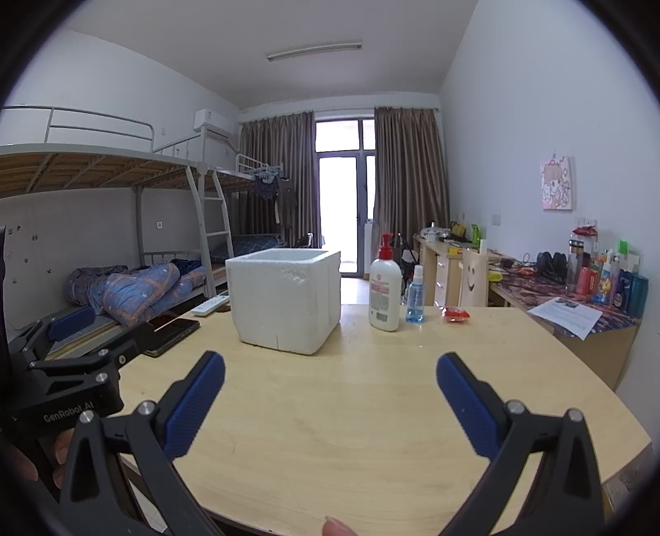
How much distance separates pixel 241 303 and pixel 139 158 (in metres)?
1.51

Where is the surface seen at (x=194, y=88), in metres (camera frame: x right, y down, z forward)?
(-1.912, -2.712, 2.378)

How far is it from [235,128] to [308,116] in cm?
125.8

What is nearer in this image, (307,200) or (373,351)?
(373,351)

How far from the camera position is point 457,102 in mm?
2254

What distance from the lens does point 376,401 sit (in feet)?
0.98

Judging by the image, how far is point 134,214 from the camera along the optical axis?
198.2cm

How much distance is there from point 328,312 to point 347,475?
31.1cm

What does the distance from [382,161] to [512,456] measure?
3841 millimetres

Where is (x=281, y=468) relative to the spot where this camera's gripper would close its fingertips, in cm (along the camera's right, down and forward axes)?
(-4.9, 14.7, 6.5)

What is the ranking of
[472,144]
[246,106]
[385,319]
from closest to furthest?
[385,319] < [472,144] < [246,106]

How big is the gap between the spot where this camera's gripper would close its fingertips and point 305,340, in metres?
0.29

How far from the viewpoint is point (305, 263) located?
1.234 ft

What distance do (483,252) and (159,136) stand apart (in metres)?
3.49

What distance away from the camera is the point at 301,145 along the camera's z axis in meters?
3.52

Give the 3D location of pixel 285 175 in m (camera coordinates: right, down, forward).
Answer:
(-0.711, -1.635, 3.662)

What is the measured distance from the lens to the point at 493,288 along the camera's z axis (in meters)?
0.85

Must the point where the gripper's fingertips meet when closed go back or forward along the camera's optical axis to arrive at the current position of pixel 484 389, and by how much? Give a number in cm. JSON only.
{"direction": "back", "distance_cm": 5.4}

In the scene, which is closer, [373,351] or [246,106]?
[373,351]

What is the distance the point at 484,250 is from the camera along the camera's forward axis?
1611mm

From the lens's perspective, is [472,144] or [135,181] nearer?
[135,181]

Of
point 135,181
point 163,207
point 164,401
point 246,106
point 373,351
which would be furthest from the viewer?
point 246,106

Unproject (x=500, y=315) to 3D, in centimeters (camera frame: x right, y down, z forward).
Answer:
(43.8, 8.9, 54.4)

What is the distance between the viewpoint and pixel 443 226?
3.36 meters

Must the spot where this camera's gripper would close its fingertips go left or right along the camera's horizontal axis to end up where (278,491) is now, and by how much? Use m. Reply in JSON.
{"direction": "left", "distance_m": 0.048}

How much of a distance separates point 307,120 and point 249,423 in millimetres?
4172

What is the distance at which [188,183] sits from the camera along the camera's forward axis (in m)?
2.37
